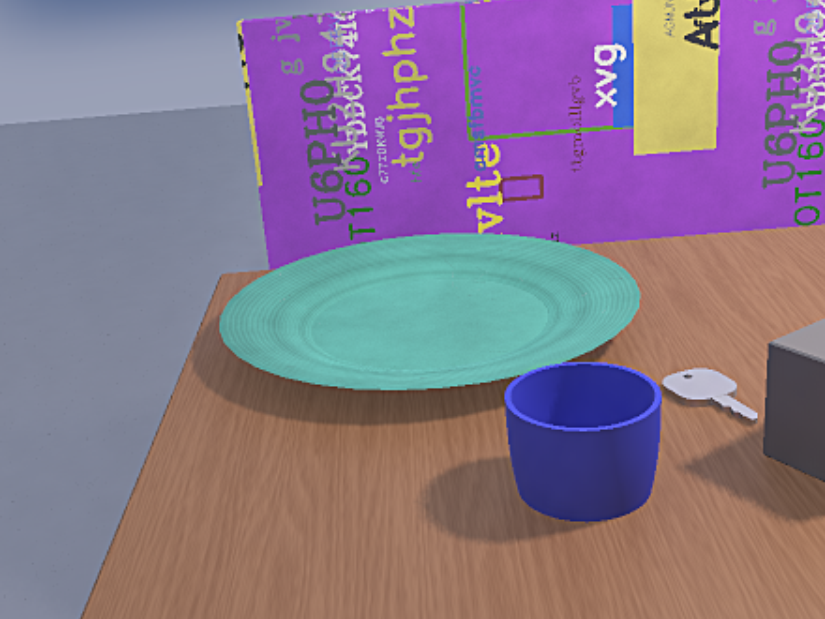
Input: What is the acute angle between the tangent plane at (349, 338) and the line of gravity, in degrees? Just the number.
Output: 90
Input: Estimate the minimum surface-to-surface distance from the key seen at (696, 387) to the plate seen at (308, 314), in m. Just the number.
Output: 0.03
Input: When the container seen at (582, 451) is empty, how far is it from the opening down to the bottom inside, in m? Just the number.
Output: 0.03
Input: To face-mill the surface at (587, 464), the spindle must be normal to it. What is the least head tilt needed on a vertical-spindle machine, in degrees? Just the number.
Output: 87
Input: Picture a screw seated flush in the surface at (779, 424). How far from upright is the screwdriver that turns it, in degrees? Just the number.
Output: 90
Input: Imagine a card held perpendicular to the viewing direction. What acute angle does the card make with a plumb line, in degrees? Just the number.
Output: 22
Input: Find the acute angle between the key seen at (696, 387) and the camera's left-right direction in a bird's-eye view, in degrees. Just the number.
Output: 68
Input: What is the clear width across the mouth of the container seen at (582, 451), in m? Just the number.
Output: 0.05
